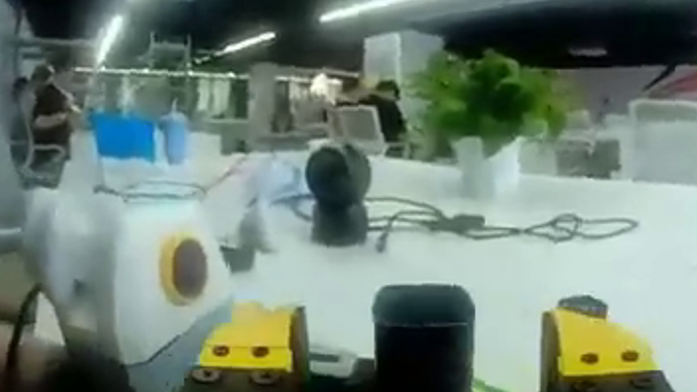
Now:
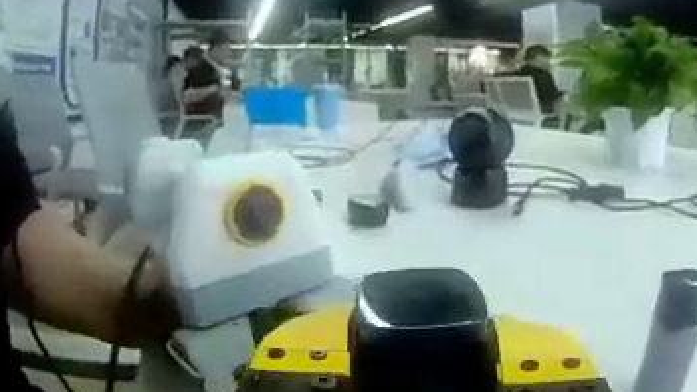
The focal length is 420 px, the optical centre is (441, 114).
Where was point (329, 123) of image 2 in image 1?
[178, 157]
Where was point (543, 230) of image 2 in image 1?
[410, 264]
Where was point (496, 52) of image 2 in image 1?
[336, 81]
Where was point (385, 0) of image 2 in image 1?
[229, 26]
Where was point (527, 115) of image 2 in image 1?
[372, 146]
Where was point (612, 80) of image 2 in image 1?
[463, 111]
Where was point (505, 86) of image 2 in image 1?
[349, 115]
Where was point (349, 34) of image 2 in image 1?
[193, 60]
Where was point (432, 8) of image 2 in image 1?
[274, 36]
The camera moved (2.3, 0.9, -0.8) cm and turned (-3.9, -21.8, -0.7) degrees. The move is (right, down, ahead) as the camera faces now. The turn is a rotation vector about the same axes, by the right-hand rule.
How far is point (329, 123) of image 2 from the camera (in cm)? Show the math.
Match in image 1: (178, 157)
Lens distortion: too large to triangulate
Depth by eye ≈ 140.4 cm
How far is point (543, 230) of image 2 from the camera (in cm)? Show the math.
Match in image 1: (410, 264)
Lens distortion: too large to triangulate
Depth by eye ≈ 47.8 cm
